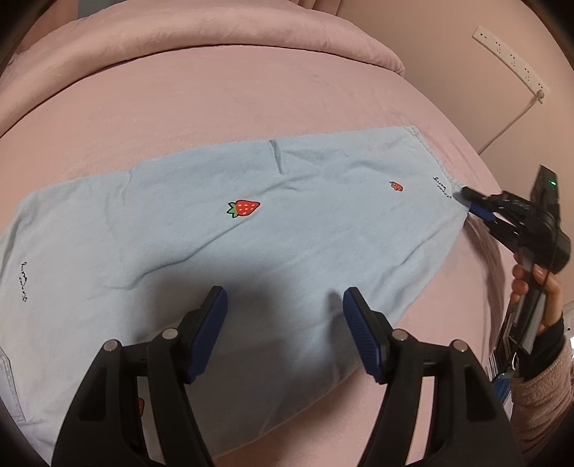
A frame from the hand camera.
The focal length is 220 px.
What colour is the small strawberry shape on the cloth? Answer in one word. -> Red
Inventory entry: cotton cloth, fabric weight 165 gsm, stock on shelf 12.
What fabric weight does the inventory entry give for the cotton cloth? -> 165 gsm
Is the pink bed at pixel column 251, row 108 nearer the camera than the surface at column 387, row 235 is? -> no
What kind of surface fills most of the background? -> It is a smooth, soft-looking pink surface, like a bed or cushion.
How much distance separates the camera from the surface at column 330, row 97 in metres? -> approx. 0.256 metres
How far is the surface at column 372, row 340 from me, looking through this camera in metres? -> approx. 0.075 metres
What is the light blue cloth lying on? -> A pink padded surface
